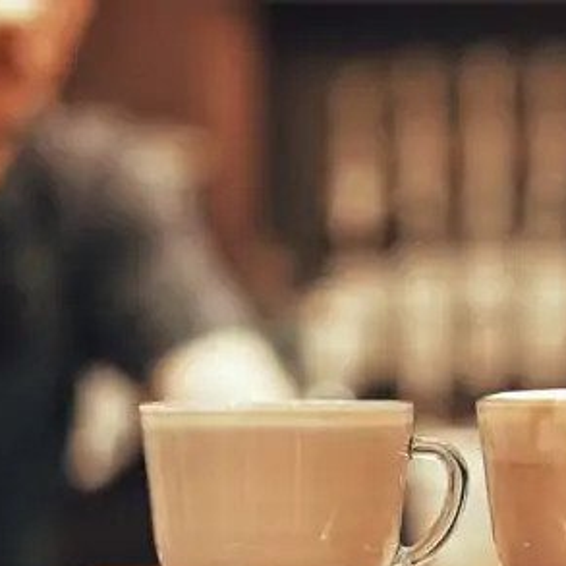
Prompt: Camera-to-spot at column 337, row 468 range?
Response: About 94.2 cm.

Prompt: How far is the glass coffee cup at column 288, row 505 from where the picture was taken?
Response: About 94.0 cm.

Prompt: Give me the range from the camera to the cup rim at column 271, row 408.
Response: About 93.9 cm.

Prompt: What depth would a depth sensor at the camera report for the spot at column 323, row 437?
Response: About 93.8 cm.

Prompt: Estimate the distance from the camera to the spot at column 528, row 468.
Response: About 95.7 cm.

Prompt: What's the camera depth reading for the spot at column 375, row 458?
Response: About 95.0 cm.

